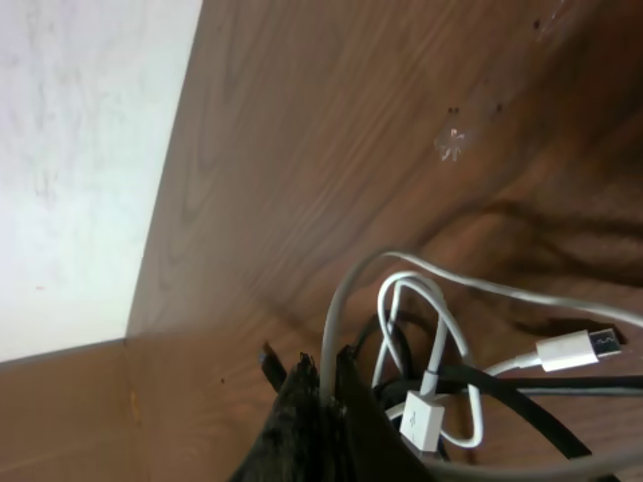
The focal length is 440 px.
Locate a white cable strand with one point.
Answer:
(334, 319)

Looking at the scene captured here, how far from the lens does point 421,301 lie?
205 mm

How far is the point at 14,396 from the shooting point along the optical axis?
92.2cm

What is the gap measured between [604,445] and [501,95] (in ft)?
0.407

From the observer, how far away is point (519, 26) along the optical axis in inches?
5.97

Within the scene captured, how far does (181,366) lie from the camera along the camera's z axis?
1.997 ft

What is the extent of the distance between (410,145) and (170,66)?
0.350m

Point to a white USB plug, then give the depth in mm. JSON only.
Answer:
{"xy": [422, 422], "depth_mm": 181}

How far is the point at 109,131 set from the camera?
49.6 centimetres

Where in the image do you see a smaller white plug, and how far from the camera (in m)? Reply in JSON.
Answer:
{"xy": [583, 351], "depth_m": 0.145}

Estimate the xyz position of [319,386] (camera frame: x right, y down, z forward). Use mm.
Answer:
(0, 28, 85)

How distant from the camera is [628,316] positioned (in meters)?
0.133

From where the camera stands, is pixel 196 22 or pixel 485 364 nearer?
pixel 485 364

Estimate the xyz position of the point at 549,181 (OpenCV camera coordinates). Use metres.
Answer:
(0.078, -0.020, 0.149)

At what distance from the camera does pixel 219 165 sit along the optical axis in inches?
15.92

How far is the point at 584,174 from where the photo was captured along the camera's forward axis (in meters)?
0.139

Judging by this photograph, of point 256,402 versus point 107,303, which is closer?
point 256,402

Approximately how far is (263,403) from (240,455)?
4.16 inches

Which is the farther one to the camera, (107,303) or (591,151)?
(107,303)

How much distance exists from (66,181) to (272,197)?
0.364 m
